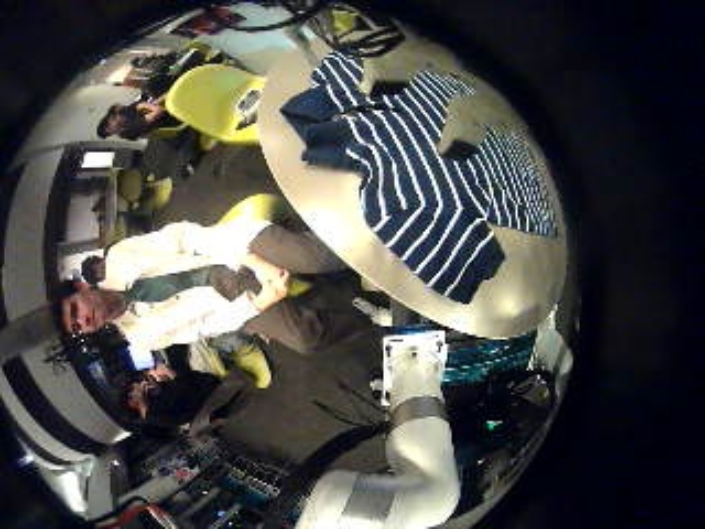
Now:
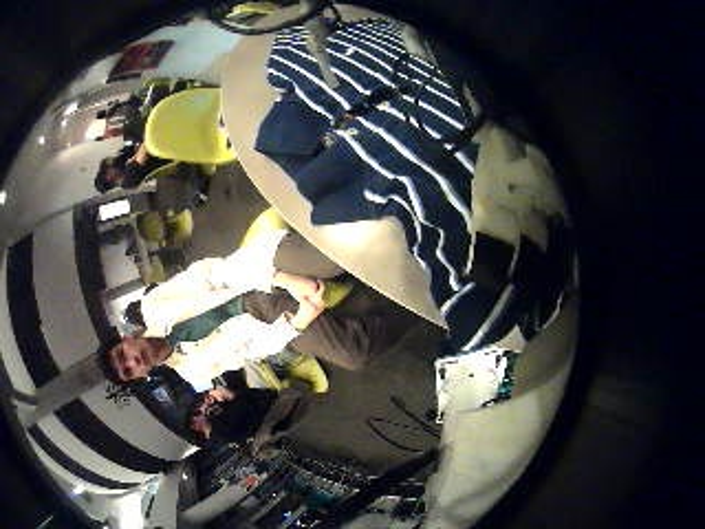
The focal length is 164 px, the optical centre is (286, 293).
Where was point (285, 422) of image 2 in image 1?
[225, 408]
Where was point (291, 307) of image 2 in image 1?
[254, 288]
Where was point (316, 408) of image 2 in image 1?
[255, 402]
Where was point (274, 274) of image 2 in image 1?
[245, 255]
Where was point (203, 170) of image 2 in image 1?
[201, 144]
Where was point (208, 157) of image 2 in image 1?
[215, 131]
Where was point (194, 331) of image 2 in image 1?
[153, 293]
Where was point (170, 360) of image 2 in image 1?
[122, 320]
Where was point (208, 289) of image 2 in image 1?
[177, 252]
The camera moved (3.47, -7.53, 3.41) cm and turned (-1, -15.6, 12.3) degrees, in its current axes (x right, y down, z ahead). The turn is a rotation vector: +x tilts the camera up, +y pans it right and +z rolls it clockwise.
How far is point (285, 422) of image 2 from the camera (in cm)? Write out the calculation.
Match in image 1: (225, 408)
Lens distortion: too large to triangulate
Depth ≈ 99.2 cm
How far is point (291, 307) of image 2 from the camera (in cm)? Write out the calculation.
Match in image 1: (254, 288)
Lens distortion: small
Without the rotation = (254, 288) rotated by (1, 15.6, -12.3) degrees = (298, 287)
Parallax in y = 287 - 307 = -20 px
Pixels from centre = 287 - 293 = -6 px
Depth = (focal length × move down - pixels from centre × move ahead) / parallax = (164 × (-7.53) - (-6) × 3.41) / (-20) = (-1234.92 - (-20.46)) / (-20) = -1214.46 / (-20) = 60.7 cm
